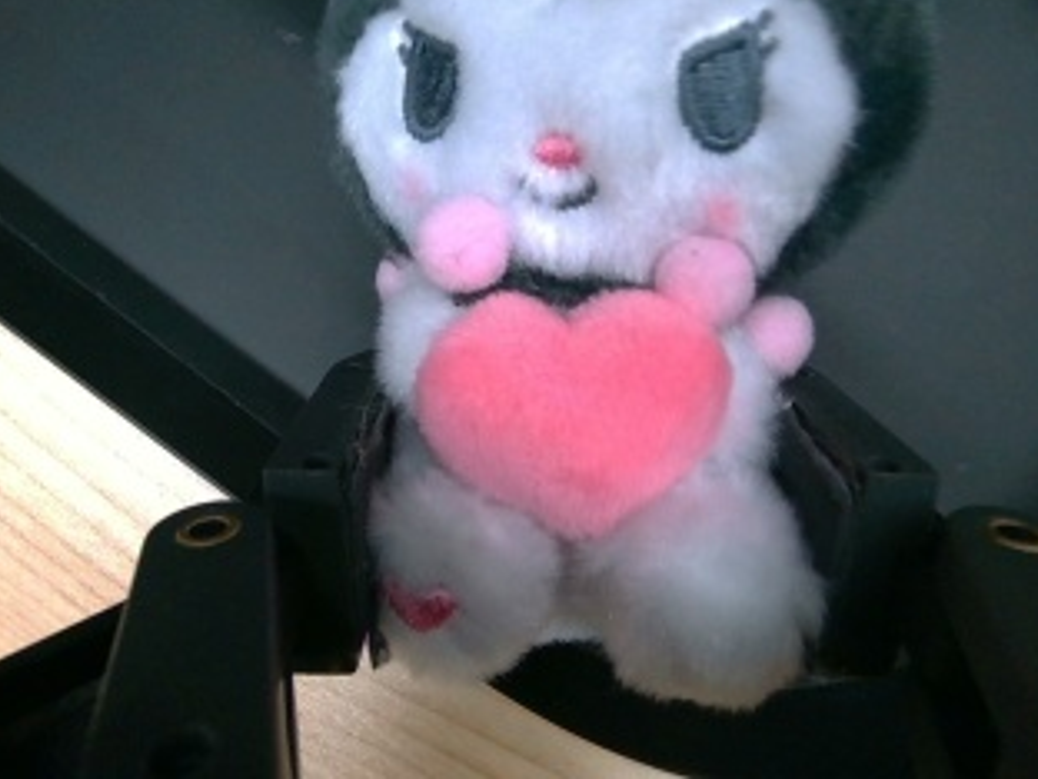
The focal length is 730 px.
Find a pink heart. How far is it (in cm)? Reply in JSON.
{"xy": [570, 401], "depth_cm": 6.0}
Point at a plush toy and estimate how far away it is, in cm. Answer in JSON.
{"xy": [623, 138], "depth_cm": 6.1}
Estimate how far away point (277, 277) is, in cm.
12.3
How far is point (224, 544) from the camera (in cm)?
6.5
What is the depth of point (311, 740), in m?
0.128
